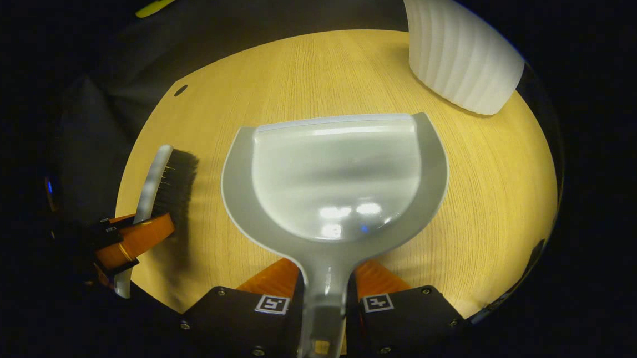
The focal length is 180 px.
Less than 200 mm from the camera: is that where the point at (390, 279) is?
Yes
For this image, is the point at (407, 147) less than 79 mm away from the camera?
No
what is distance of the point at (345, 108) to the camera
Use millimetres. Answer in a sentence.
That's 207 mm.
Estimate the real-world distance between the point at (204, 174) and the point at (416, 98). Use millimetres. Tell me briefly.
Estimated: 325 mm.
